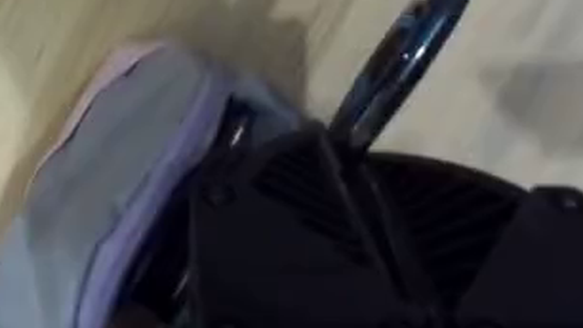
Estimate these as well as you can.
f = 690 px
the point at (50, 208) camera depth = 244 mm
dist the point at (50, 327) to the point at (401, 193) = 130 mm
depth of the point at (50, 327) = 229 mm
the point at (341, 206) vs the point at (82, 20) closest = the point at (341, 206)
viewer distance to the point at (401, 193) = 171 mm
the point at (50, 86) depth = 279 mm
the point at (570, 25) z distance from camera = 367 mm
